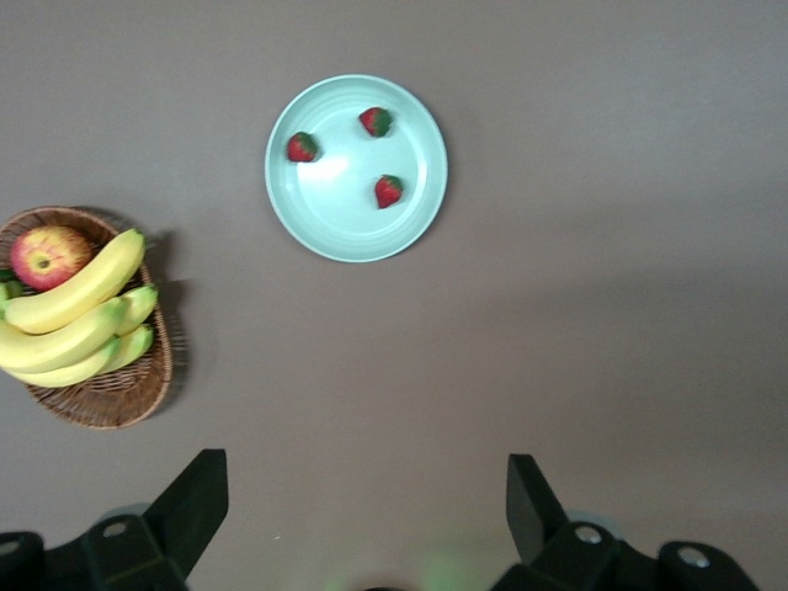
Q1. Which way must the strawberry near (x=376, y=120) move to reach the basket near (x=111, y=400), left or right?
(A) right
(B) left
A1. (B)

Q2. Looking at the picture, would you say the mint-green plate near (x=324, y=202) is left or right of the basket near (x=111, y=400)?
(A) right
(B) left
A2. (A)

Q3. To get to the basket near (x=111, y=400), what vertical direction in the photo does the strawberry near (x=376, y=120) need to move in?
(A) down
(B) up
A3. (A)

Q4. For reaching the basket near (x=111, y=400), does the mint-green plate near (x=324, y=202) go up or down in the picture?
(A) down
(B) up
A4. (A)

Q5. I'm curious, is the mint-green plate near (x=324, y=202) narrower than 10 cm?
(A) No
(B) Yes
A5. (A)

